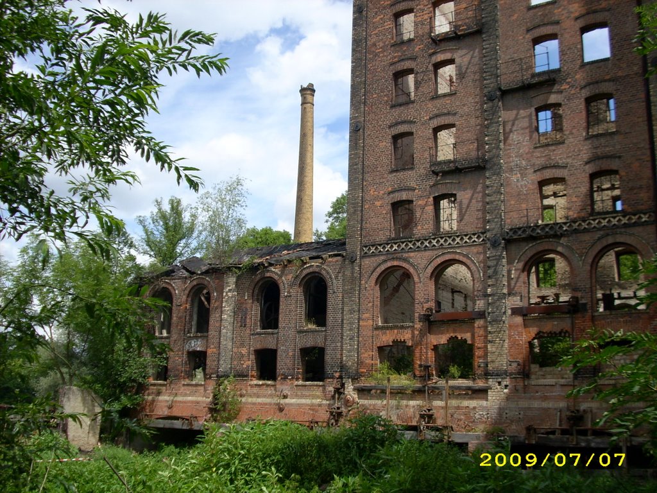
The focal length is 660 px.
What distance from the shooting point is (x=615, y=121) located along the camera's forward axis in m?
21.9

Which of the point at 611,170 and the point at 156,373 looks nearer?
the point at 611,170

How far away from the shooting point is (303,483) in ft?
41.8

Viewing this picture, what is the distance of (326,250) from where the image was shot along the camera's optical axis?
2762 centimetres

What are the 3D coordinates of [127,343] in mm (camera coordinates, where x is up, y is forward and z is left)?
(-770, 5242, 1594)

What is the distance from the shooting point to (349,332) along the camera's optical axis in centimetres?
2511

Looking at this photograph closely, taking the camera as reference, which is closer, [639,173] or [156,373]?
[639,173]

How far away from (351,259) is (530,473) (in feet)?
57.1

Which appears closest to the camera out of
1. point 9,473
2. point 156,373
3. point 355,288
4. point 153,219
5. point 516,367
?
point 9,473

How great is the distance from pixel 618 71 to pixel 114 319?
2129 cm

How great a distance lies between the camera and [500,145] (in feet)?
77.3

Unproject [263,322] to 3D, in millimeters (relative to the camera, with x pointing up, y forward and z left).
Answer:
(-3356, 29203, 2875)

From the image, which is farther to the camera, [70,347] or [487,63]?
[70,347]

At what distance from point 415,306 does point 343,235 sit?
23.2m

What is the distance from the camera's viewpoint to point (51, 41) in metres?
5.78

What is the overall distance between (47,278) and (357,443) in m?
22.9

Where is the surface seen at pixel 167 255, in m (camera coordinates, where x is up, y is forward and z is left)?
(-0.61, 43.59, 10.63)

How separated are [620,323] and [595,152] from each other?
226 inches

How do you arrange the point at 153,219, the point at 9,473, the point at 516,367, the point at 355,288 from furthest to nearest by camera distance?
the point at 153,219 → the point at 355,288 → the point at 516,367 → the point at 9,473

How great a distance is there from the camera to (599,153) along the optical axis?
21875 mm

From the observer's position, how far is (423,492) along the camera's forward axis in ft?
31.2

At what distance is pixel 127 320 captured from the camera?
207 inches

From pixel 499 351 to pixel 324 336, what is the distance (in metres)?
7.06
